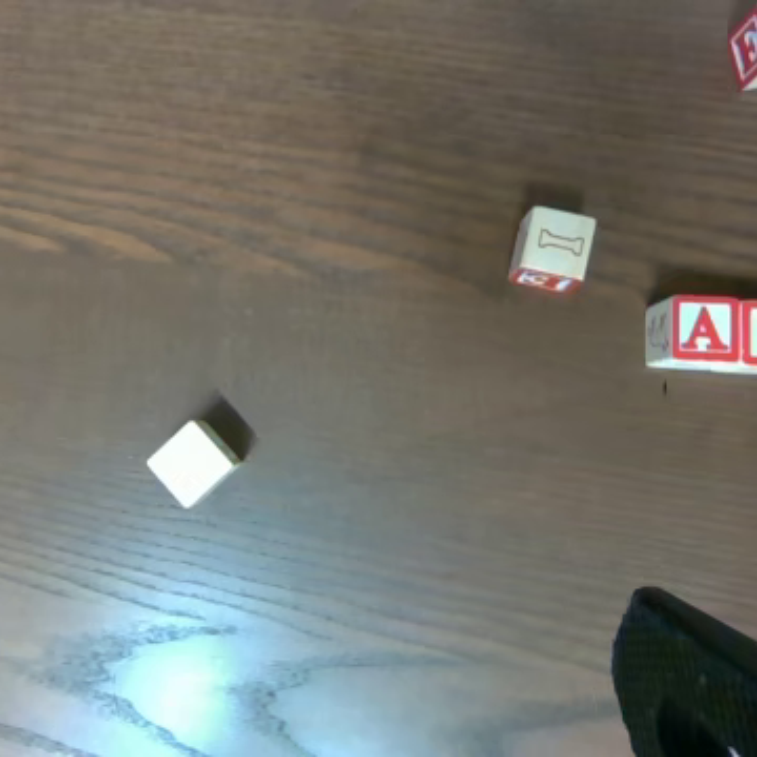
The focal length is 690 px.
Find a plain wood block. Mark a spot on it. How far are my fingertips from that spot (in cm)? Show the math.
Where the fingertips would meet: at (288, 620), depth ~ 9.5 cm
Plain wood block: at (554, 242), depth ~ 31.4 cm
Ahead = object depth - fingertip depth = 31.4 - 9.5 = 21.9 cm
Right of the fingertips ~ 12.0 cm
Down from the fingertips ~ -9.6 cm
Straight-line distance = sqrt(ahead**2 + right**2 + down**2) = sqrt(21.9**2 + 12.0**2 + (-9.6)**2) = 26.8 cm
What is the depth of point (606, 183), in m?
0.344
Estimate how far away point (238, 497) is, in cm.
34.8
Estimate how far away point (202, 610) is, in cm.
34.5
